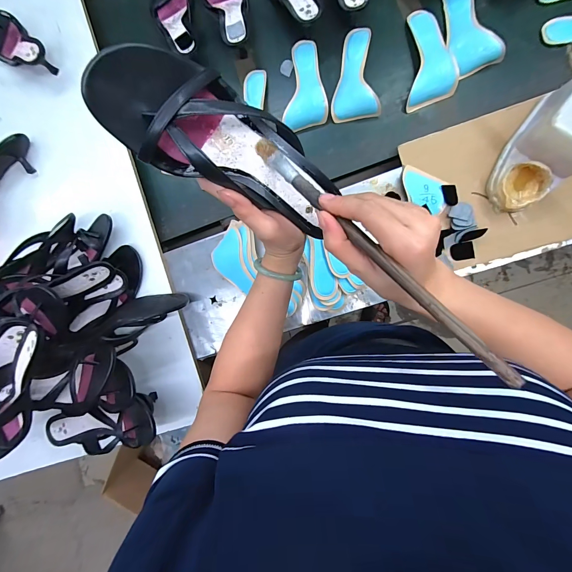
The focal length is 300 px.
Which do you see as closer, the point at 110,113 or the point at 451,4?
the point at 110,113

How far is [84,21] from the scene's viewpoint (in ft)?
2.12

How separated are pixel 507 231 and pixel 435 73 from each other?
313 millimetres

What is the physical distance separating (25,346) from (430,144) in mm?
738

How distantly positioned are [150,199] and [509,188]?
0.68 m

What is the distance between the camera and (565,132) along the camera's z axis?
43.8cm

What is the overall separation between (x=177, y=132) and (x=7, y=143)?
63.3 centimetres

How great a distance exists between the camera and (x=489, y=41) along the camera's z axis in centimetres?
53.2

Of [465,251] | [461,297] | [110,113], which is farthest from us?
[465,251]

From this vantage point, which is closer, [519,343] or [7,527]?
[519,343]

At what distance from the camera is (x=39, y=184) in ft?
2.16

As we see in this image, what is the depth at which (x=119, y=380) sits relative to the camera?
506mm

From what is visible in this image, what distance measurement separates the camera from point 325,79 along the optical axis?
60.0 cm

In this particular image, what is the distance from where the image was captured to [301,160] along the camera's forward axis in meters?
0.30

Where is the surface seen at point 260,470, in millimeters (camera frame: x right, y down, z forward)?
(-17, 120, 199)

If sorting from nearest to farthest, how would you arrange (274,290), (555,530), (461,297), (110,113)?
(555,530)
(110,113)
(461,297)
(274,290)

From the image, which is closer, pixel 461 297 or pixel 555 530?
pixel 555 530

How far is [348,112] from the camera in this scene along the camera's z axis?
0.58m

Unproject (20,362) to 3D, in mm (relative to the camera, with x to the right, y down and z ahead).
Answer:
(-395, 113, 440)

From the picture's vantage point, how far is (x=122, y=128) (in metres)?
0.23

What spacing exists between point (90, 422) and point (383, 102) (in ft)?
2.69

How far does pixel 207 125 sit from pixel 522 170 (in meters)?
0.53

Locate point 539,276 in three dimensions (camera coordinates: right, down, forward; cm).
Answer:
(101.3, -3.9, 124.5)
